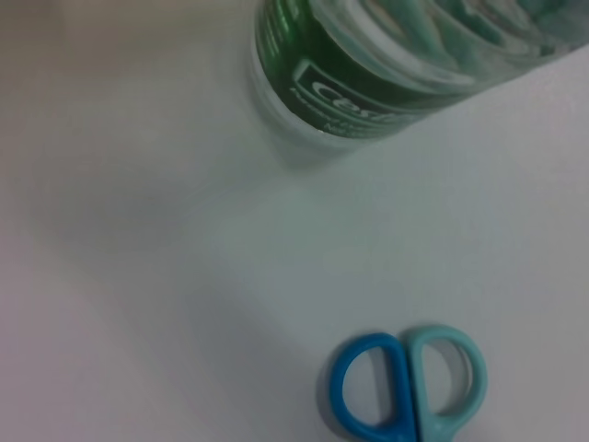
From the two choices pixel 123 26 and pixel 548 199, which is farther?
pixel 548 199

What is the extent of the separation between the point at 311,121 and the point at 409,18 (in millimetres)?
70

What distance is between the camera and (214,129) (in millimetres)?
183

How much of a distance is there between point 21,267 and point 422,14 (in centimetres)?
14.1

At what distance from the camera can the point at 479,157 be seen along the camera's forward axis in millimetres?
198

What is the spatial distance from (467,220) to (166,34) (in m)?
0.119

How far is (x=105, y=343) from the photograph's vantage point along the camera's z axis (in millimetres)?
175

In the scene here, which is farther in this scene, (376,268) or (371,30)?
(376,268)

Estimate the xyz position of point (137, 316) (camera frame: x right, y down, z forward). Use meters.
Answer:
(-0.047, 0.029, 0.177)

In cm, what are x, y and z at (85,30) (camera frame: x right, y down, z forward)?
(-6.3, -6.0, 17.7)

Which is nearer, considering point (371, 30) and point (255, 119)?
point (371, 30)

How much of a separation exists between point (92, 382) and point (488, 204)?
0.472ft

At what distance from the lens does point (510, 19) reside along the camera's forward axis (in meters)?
0.079

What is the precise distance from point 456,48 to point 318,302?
114 mm

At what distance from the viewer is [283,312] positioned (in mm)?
185

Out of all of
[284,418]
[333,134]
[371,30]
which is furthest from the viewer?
[284,418]

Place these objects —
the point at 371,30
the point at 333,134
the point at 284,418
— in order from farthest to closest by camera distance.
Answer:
the point at 284,418, the point at 333,134, the point at 371,30

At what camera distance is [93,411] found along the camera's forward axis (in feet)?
0.572

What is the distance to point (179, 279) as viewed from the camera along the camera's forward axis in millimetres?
180

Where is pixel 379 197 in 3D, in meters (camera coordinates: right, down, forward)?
(0.031, -0.009, 0.191)

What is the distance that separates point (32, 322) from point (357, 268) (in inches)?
4.08

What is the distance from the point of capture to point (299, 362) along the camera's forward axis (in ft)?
0.608

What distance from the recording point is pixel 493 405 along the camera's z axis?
0.196m
